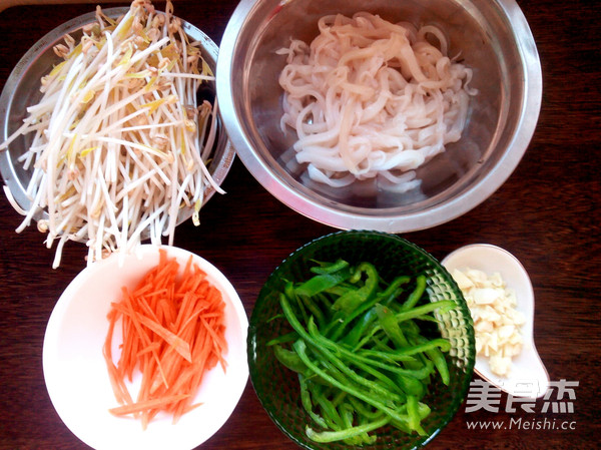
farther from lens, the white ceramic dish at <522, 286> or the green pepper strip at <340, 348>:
The white ceramic dish.
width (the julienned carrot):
0.07 m.
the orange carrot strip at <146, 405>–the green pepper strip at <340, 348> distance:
0.12 m.
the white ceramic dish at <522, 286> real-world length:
0.09 m.
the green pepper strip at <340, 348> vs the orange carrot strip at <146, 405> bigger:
The green pepper strip.
